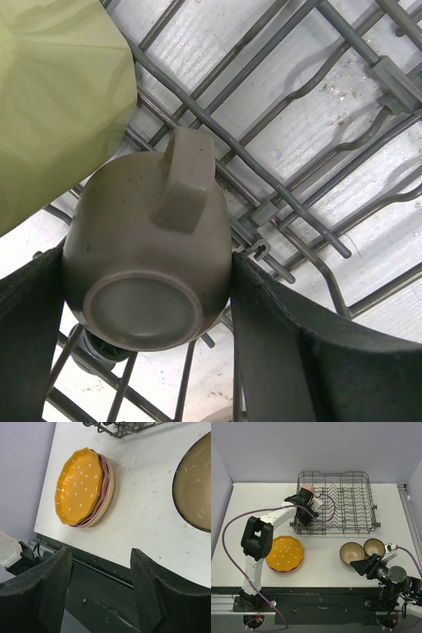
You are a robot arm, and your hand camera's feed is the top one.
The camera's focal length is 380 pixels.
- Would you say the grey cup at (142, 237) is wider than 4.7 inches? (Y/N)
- N
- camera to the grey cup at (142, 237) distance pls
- I'd say 0.112 metres.
